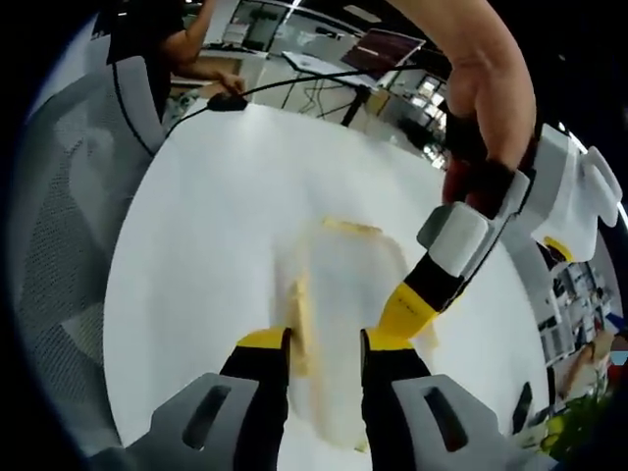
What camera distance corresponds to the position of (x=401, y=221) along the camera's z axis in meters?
0.36

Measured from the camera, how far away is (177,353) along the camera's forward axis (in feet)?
0.39

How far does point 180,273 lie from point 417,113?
5.32 metres

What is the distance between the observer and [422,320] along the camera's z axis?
0.326 ft

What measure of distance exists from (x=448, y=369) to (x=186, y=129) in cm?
58.4

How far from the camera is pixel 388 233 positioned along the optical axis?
0.32 metres

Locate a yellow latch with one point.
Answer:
[298, 324]

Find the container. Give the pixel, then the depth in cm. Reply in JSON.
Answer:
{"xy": [342, 285], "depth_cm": 22.8}

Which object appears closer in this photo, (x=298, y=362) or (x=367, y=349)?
(x=367, y=349)

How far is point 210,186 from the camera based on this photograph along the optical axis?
23.4cm

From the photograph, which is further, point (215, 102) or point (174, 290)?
point (215, 102)

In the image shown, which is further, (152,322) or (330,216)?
(330,216)

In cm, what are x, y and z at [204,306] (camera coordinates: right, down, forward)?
(-10.4, 6.0, 15.5)

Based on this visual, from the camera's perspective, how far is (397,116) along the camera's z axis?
3971 millimetres

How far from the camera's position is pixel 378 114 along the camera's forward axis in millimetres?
3960

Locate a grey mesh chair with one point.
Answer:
(68, 196)

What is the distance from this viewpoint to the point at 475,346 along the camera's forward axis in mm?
252

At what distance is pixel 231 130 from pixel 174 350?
36.6 centimetres

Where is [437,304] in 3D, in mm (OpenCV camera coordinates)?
(61, 35, 95)

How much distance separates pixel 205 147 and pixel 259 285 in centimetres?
24.6
